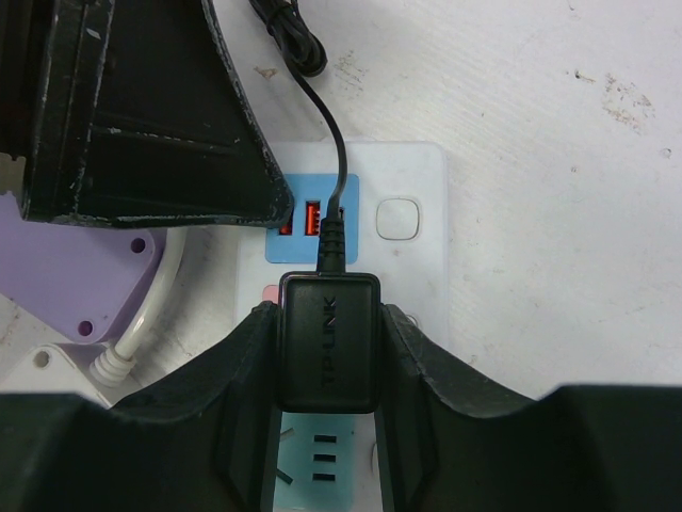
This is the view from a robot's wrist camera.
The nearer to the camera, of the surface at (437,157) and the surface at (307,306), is the surface at (307,306).
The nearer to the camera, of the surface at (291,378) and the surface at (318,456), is the surface at (291,378).
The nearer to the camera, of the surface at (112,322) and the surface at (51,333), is the surface at (112,322).
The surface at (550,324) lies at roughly 18.7 cm from the camera.
